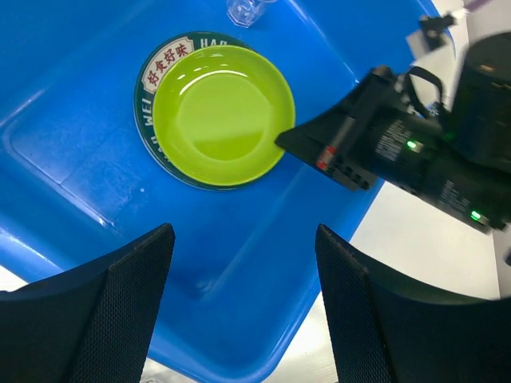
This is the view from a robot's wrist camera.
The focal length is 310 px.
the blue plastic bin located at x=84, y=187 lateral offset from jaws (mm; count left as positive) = +186
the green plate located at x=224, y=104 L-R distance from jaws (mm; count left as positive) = +35
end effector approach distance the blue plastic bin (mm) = 142
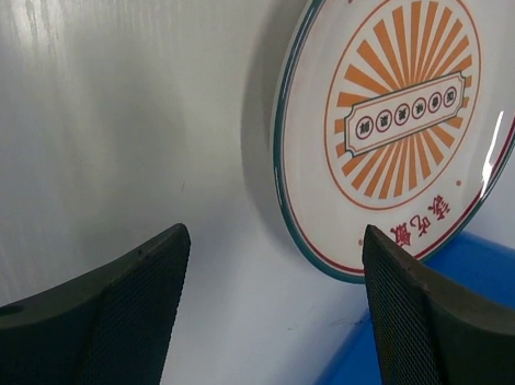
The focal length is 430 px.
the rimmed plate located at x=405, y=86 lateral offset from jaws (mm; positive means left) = -66
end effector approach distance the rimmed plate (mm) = 103
